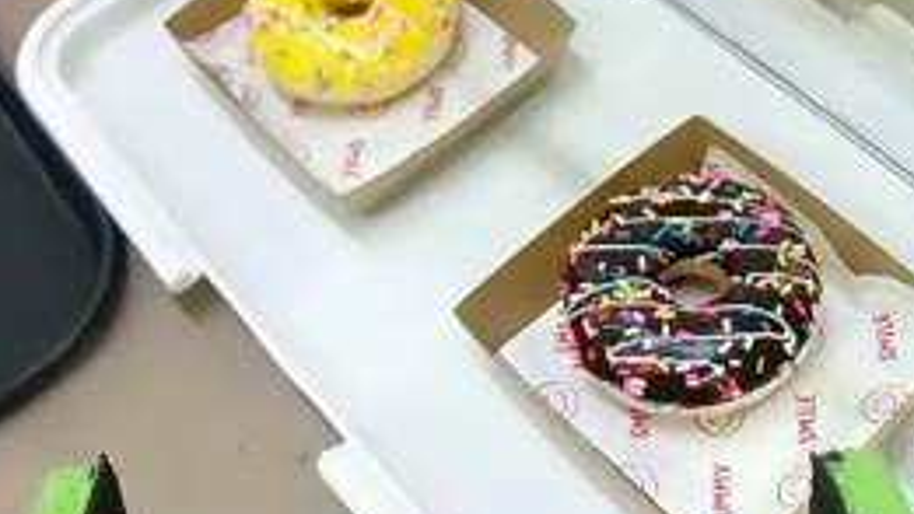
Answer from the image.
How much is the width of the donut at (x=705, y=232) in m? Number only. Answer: 0.093
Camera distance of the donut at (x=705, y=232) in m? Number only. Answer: 0.457
